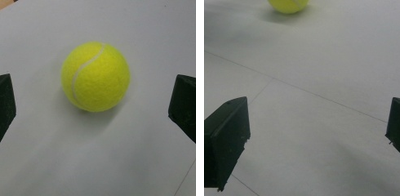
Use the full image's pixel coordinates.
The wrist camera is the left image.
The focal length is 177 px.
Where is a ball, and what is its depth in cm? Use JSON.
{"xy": [96, 77], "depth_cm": 14.4}
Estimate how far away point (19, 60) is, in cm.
21.1
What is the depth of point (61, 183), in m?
0.16
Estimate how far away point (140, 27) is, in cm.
25.3
